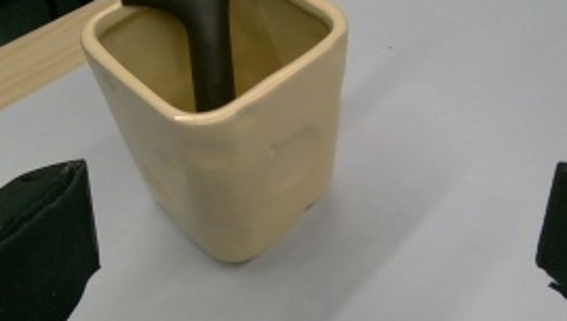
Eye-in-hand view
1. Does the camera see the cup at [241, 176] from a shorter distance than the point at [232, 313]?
Yes.
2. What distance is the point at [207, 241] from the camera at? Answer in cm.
21.2
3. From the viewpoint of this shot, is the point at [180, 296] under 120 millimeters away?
No.
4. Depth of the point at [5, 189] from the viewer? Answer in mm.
81
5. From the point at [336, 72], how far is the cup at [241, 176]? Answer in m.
0.053
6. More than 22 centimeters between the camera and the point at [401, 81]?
Yes.
